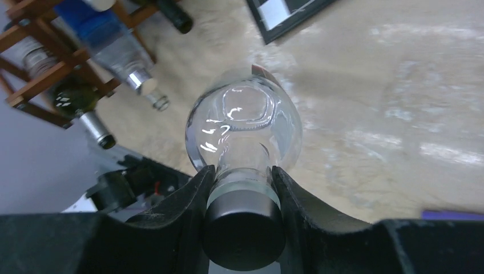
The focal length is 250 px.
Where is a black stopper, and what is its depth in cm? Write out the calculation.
Position in the image: (244, 237)
Edge pixels: (203, 230), (283, 230)
Size in the image = 283 - 203 = 80 px
True size: about 3.0 cm
Depth = focal length * true size / size in the image = 250 * 3.0 / 80 = 9.4 cm
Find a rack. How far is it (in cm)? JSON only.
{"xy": [31, 13], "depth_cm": 30.1}
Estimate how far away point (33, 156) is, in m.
0.664
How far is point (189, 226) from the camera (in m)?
0.078
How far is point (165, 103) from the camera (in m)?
0.456
